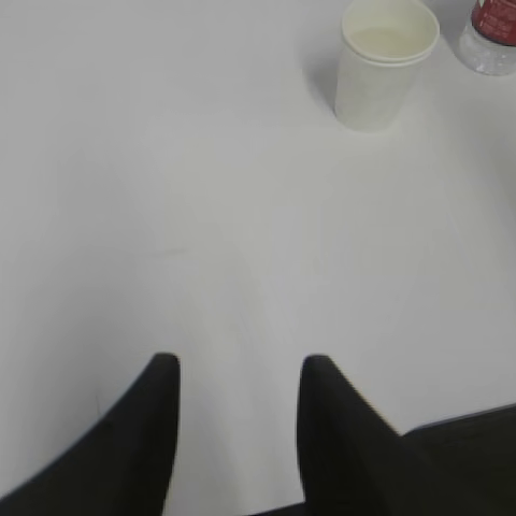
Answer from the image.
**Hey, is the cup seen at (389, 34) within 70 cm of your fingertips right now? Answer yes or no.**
yes

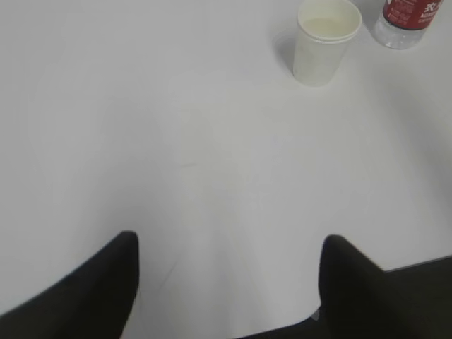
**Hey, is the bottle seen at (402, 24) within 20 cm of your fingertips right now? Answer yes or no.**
no

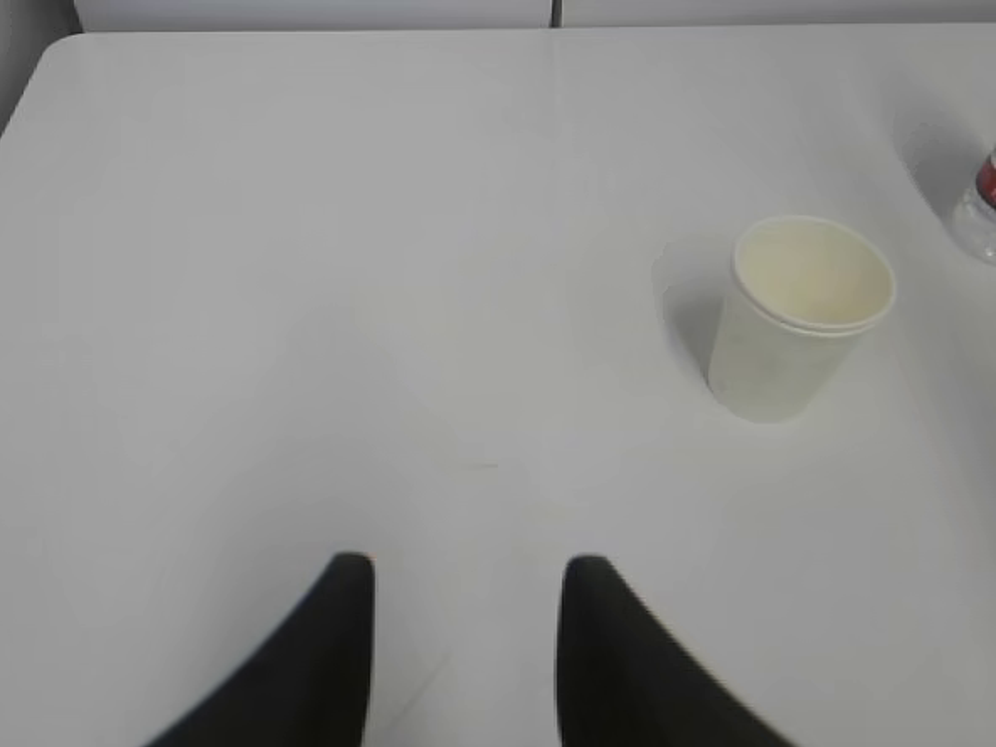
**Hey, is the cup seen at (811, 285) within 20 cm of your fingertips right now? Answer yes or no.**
no

